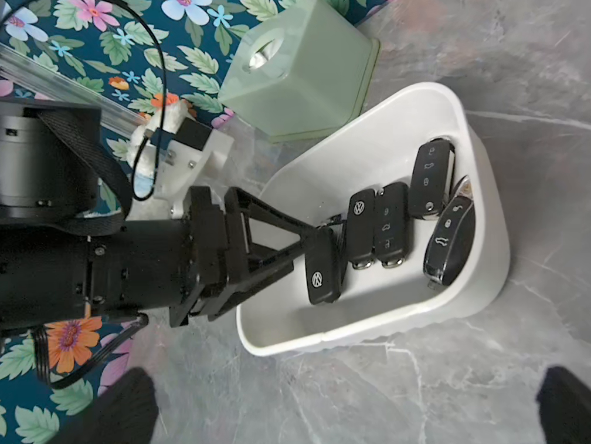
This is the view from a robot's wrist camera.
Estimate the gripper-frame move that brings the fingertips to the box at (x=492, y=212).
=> The gripper should go 93 mm right, 43 mm down and 139 mm forward.
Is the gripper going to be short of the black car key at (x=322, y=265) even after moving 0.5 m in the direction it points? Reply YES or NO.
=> NO
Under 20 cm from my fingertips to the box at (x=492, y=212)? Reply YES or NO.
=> YES
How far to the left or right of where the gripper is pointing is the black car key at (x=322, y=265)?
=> Close to 13 mm left.
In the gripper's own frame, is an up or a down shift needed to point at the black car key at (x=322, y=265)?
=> You'd move down.
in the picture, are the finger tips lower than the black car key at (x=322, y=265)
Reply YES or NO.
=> YES.
